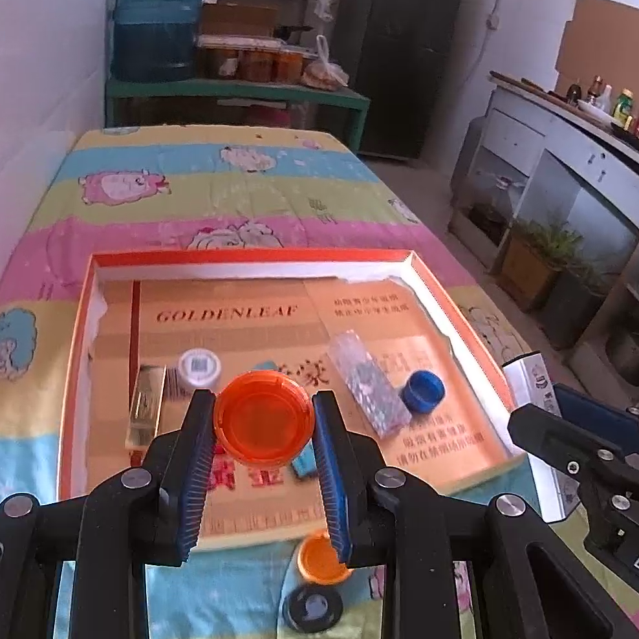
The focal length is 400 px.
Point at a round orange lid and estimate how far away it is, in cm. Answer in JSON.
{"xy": [263, 416], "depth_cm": 11.8}
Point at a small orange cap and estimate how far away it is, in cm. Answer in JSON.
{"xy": [323, 556], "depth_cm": 18.0}
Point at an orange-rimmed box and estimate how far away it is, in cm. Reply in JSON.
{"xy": [72, 372], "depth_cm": 22.0}
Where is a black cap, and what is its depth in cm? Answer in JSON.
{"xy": [312, 608], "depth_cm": 15.1}
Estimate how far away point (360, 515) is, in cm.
7.0
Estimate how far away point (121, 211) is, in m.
0.42
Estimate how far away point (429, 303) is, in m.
0.35
